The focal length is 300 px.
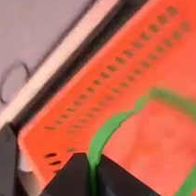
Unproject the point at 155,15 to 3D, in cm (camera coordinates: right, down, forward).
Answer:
(3.2, -4.7, 18.2)

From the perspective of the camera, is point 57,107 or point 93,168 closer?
point 93,168

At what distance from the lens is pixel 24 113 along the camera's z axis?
0.266 metres

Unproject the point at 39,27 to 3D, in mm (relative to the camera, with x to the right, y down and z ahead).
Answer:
(-262, -307, 1330)

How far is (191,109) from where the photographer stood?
21.1 centimetres

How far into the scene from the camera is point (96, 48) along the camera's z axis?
24.1 cm

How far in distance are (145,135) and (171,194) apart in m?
0.044

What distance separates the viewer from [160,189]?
0.698ft

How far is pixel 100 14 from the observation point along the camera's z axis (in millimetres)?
241

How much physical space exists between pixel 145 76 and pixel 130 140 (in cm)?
4.7

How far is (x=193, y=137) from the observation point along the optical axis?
0.208 metres

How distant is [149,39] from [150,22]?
0.056 feet

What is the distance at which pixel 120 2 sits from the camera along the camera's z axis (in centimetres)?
23.1

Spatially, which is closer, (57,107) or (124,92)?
(57,107)

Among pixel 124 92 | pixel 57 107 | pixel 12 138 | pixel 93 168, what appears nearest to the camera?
pixel 93 168

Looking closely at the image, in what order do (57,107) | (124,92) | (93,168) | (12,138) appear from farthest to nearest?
1. (12,138)
2. (124,92)
3. (57,107)
4. (93,168)

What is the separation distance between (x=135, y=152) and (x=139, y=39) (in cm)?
8.2

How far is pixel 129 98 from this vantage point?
0.231 m

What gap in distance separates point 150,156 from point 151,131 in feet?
0.057

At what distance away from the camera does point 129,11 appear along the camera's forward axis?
228mm

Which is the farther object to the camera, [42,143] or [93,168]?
[42,143]

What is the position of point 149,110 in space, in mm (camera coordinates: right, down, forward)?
(36, 9, 223)

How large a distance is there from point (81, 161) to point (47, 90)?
167 mm
